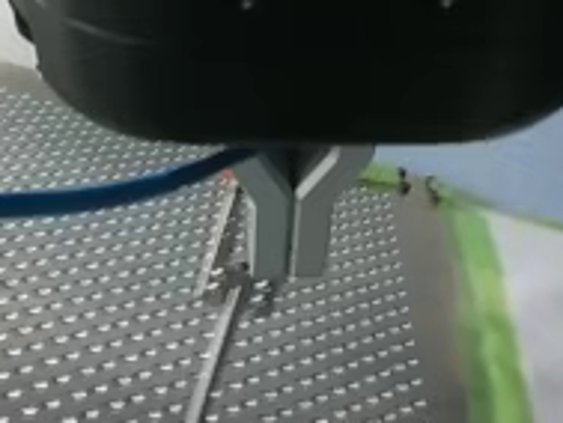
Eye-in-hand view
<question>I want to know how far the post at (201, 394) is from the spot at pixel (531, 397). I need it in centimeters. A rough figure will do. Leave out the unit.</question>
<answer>27</answer>
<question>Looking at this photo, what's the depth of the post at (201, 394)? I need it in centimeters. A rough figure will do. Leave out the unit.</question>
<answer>40</answer>
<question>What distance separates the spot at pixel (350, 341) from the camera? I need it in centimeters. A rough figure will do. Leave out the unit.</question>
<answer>57</answer>
